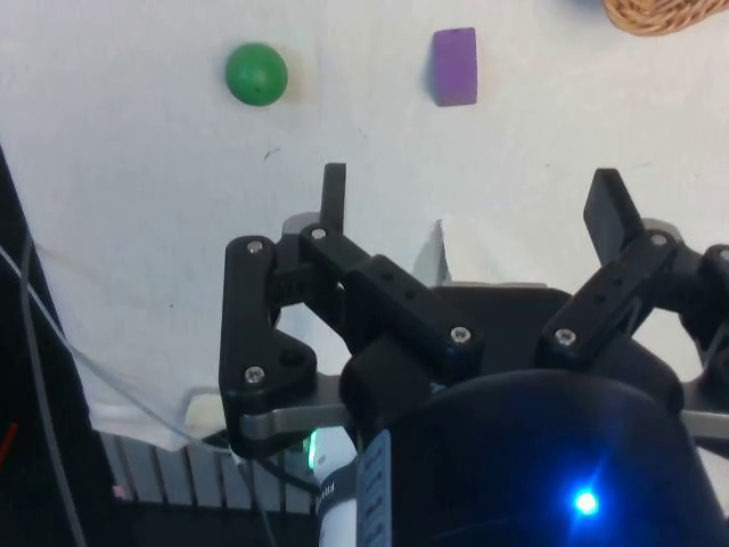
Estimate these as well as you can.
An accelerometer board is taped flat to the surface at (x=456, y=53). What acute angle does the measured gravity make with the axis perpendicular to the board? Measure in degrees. 45
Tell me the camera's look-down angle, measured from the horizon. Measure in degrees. 48
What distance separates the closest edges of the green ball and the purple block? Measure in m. 0.103
